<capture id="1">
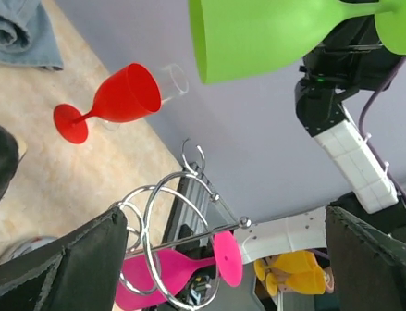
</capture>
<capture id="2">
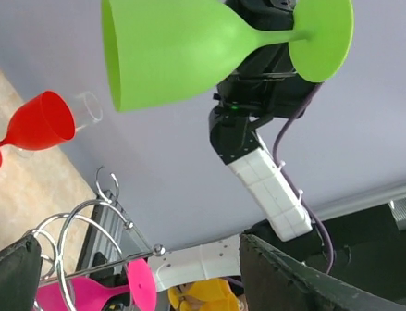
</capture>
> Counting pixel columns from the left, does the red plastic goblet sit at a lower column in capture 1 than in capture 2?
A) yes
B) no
B
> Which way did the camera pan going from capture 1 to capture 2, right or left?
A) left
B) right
B
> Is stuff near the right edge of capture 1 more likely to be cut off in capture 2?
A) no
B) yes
A
